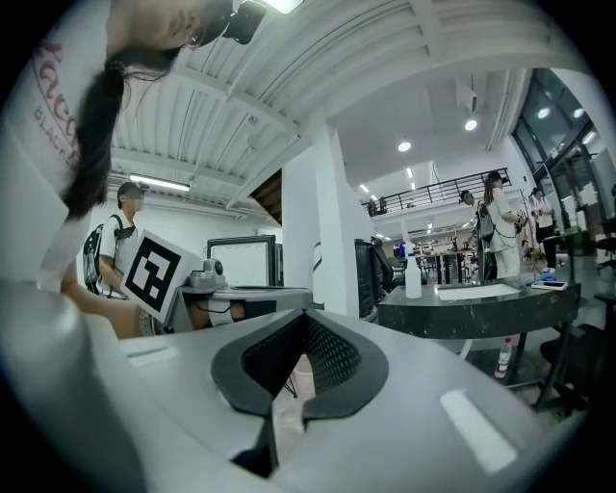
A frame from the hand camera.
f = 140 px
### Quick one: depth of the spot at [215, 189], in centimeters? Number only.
280.0

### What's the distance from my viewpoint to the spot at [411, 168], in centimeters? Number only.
562.8

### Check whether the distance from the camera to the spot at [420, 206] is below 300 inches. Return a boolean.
true

